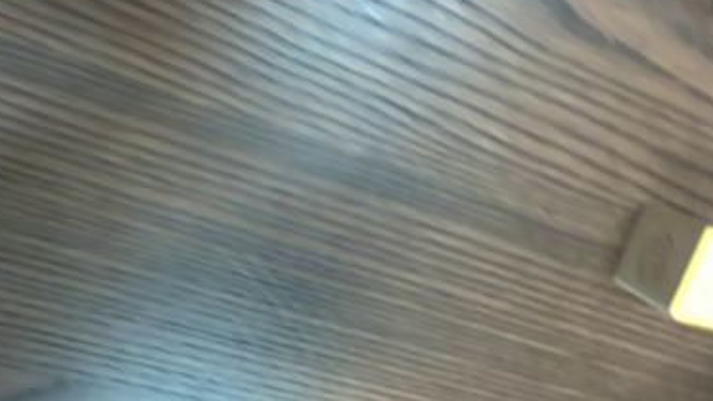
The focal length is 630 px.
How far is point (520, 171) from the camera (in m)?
0.20
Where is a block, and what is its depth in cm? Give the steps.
Position in the image: (696, 267)
Opposite edges: (678, 319), (710, 227)
Apparent size = √((710 - 678)² + (319 - 227)²) = 97 px
Actual size ≈ 2.9 cm
Distance = focal length × actual size / apparent size = 630 × 2.9 / 97 = 18.8 cm
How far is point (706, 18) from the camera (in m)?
0.20
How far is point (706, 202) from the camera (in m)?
0.22
